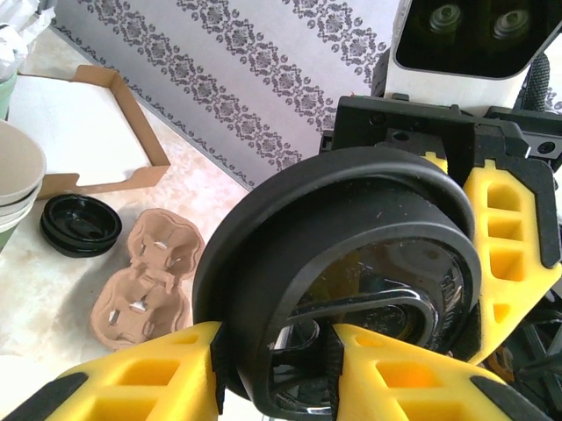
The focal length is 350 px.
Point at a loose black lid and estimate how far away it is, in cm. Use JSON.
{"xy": [78, 224], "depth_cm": 43.2}
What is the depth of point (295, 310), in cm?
7.8
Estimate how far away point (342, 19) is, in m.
0.599
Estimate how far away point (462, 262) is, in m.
0.088
